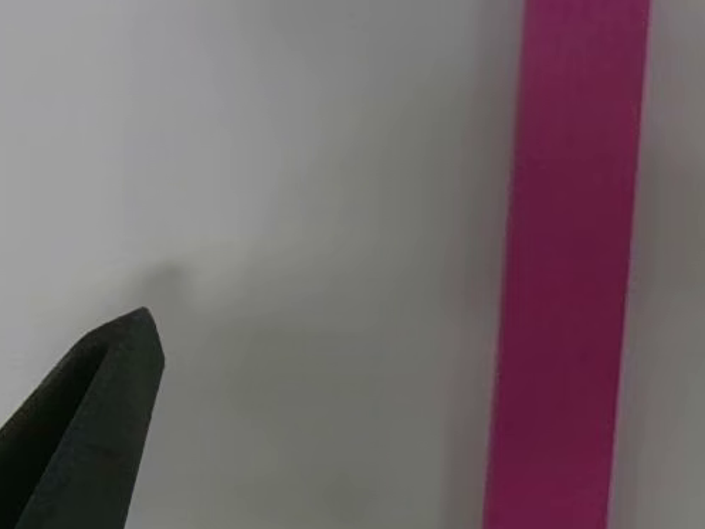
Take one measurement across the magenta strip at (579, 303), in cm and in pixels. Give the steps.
True span ≈ 1.8 cm
Opposite edges: (501, 297), (625, 307)
Span in pixels = √((625 − 501)² + (307 − 297)²) = 124 px
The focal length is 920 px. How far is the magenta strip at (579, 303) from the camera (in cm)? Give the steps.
Depth = focal length × true span ÷ span in pixels = 920 × 1.8 ÷ 124 = 13.4 cm
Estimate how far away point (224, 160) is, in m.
0.142
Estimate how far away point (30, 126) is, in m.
0.141
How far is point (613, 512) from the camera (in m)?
0.144
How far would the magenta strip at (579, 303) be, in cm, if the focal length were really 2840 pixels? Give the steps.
Depth = focal length × true span ÷ span in pixels = 2840 × 1.8 ÷ 124 = 41.2 cm
